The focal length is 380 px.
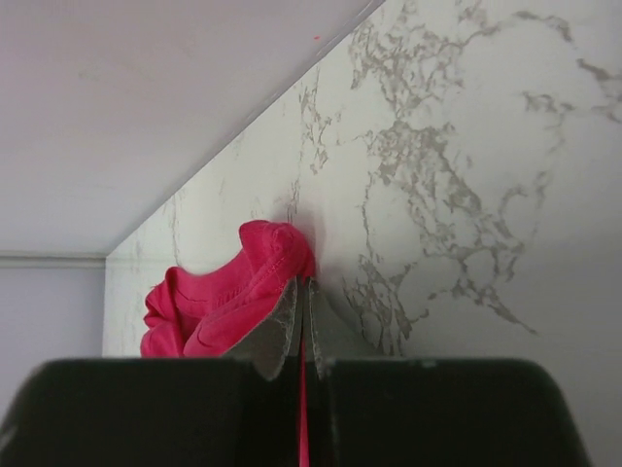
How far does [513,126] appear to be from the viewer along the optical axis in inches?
3.64

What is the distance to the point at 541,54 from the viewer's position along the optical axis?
8.8 centimetres

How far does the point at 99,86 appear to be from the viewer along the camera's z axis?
0.181 metres

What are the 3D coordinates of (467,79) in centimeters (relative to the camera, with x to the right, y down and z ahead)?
(4.4, -4.3, 10.4)

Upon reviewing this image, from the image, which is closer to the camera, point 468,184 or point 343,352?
point 343,352

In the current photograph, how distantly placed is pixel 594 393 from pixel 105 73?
0.207 metres

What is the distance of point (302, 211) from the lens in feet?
0.551

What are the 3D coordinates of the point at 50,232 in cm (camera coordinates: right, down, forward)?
(-35.4, -0.3, 51.3)

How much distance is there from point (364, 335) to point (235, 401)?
0.104 meters

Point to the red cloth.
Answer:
[228,297]

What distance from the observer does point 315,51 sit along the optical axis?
0.531 ft

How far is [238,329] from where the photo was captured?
17.7 cm

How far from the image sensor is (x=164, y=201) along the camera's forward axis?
37.5 centimetres

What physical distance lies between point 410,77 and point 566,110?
5.0 centimetres

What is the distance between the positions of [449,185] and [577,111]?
34 millimetres

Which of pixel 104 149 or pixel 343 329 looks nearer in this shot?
pixel 343 329

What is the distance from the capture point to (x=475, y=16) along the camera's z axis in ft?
0.336

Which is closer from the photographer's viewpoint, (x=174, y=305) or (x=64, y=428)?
(x=64, y=428)
